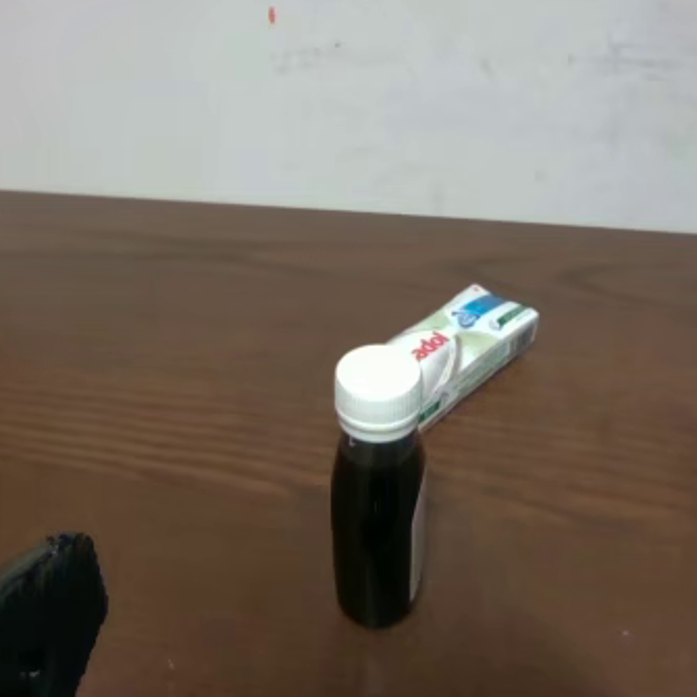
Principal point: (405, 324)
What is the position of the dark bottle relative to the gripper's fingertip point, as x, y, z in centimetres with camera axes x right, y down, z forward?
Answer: (-0.7, 1.1, 13.8)
